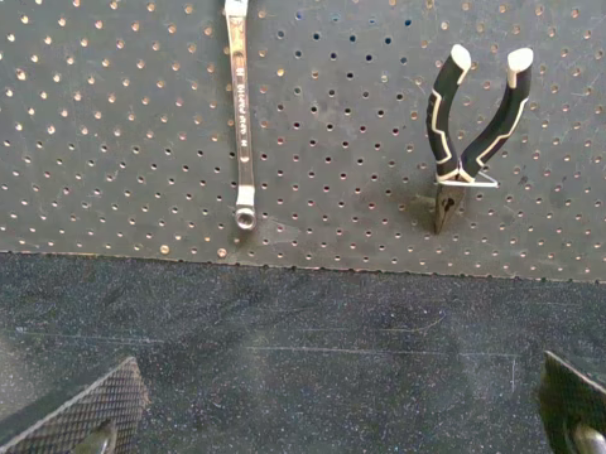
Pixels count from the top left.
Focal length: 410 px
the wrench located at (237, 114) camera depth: 31.9 centimetres
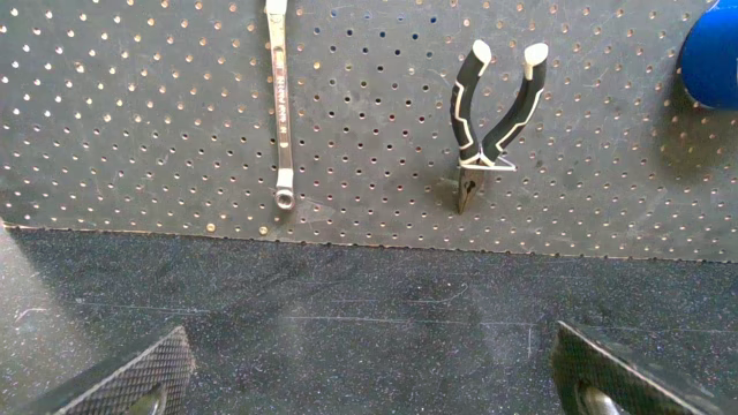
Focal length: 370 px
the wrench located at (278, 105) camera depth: 31.6 centimetres
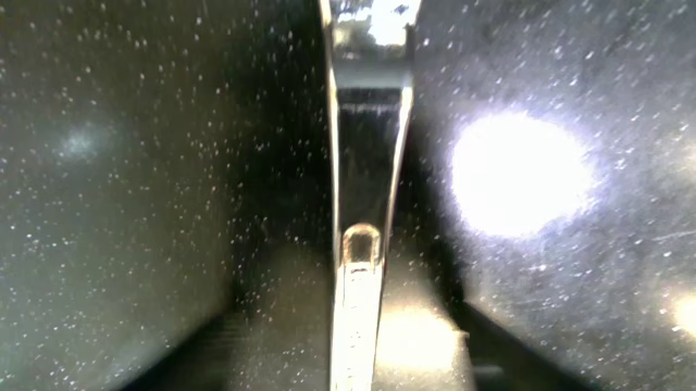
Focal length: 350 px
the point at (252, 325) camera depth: 9.8 centimetres
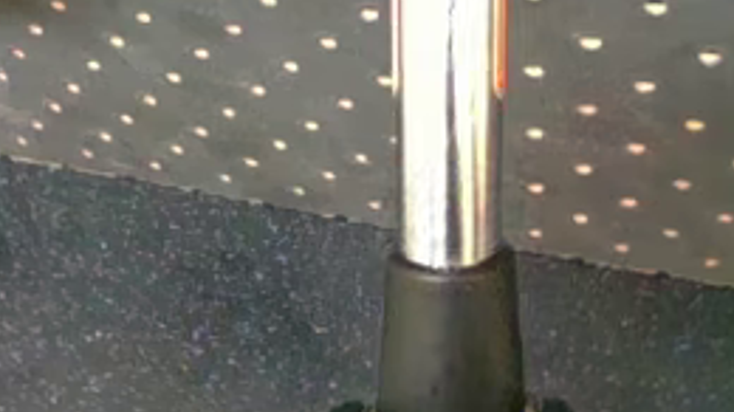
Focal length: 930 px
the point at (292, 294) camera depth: 30.4 centimetres
